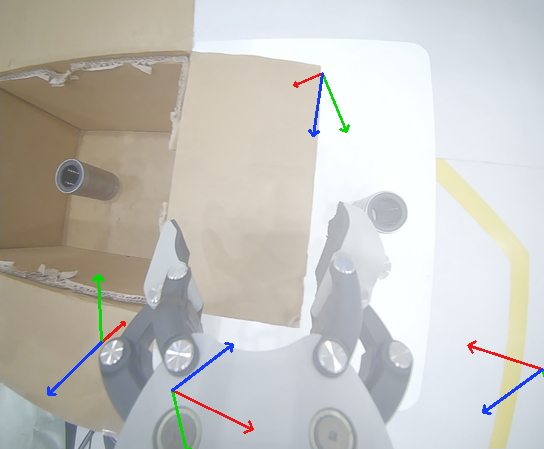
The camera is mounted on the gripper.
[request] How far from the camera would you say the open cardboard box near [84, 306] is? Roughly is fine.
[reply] around 7 in
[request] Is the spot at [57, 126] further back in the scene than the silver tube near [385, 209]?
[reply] yes
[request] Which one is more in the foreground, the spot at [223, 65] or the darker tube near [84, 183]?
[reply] the spot at [223, 65]
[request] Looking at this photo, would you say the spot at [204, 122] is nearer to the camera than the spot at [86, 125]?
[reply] yes
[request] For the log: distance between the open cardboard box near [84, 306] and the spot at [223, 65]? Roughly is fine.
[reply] around 10 in
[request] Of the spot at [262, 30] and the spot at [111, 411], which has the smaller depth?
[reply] the spot at [111, 411]
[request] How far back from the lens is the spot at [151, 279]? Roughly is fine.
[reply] around 4 in
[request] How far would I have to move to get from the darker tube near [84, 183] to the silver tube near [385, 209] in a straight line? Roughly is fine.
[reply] around 17 in
